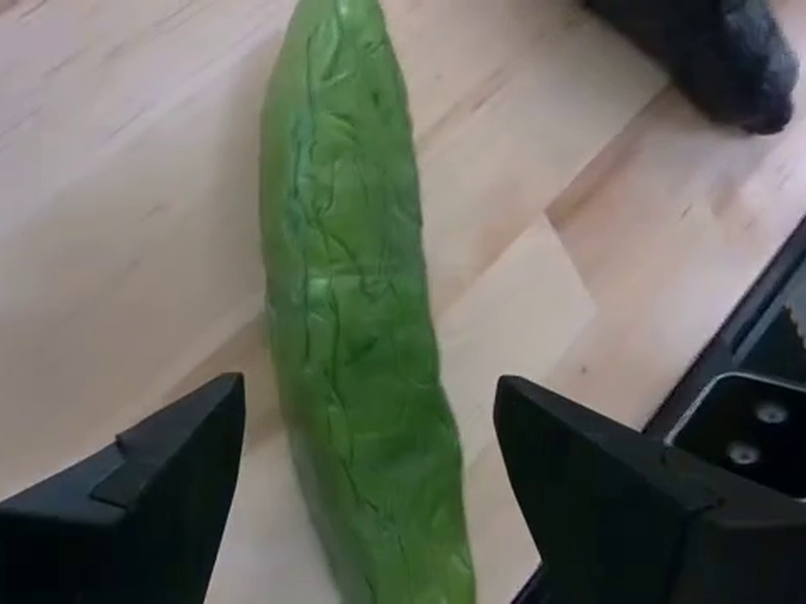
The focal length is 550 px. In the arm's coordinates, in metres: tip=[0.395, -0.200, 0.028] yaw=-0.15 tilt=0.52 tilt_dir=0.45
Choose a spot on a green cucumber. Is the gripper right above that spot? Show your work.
Green cucumber: at (353, 336)
Where the gripper would land: (381, 401)
Error right in the image ≈ -0.006 m
Error up in the image ≈ 0.013 m
Image right, in the arm's axes = (cos(yaw), sin(yaw)) = (cos(-0.15), sin(-0.15)) = (0.989, -0.149)
Image up, in the arm's axes = (-sin(yaw), cos(yaw)) = (0.149, 0.989)
Move = error right × image right + error up × image up = -0.006 × (0.989, -0.149) + 0.013 × (0.149, 0.989) = (-0.004, 0.014) m
Target = tip + move = (0.395, -0.200) + (-0.004, 0.014) = (0.391, -0.186) m
Length of the move = √((-0.004)² + 0.014²) = 0.015 m
Lined up (within 0.02 m)? 0.015 < 0.02, so yes
